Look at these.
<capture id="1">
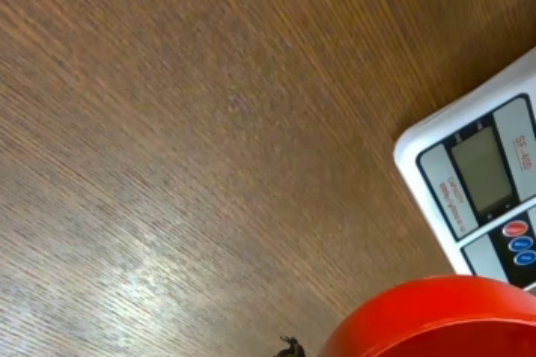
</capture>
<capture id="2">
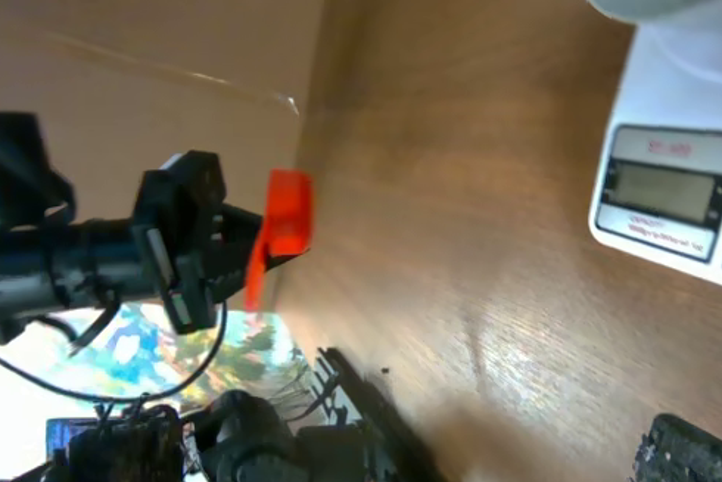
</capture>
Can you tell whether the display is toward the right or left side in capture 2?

Right

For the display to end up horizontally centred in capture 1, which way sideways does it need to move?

Left

